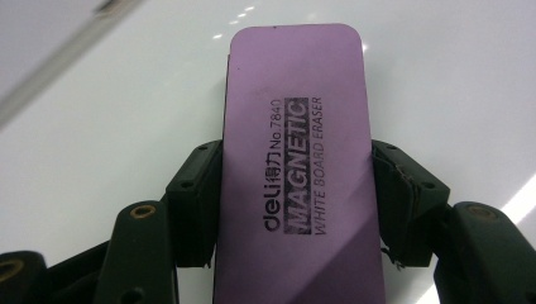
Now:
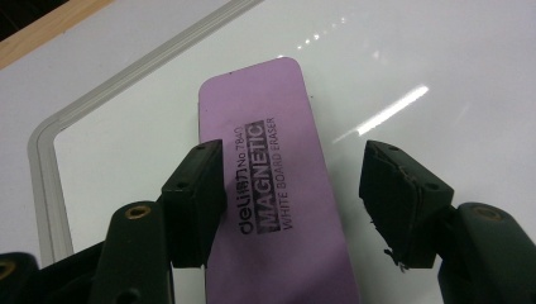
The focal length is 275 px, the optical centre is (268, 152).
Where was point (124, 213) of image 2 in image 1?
on the gripper
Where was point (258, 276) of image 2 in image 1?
moved
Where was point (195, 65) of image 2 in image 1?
[20, 147]
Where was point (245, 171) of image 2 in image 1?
moved
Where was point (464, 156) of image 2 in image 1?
hidden
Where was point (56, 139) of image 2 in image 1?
out of view
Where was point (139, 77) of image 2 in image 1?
out of view
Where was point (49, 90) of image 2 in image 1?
out of view
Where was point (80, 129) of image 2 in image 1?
out of view
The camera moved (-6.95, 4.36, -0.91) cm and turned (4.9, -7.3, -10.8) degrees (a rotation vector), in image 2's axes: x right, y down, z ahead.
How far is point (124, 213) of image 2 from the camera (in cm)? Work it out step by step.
Match in image 1: it moves with the camera, so can't triangulate
Estimated depth ≈ 6.5 cm
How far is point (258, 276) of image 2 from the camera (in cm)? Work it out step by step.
Match in image 1: it moved, so can't triangulate
Estimated depth ≈ 8.3 cm
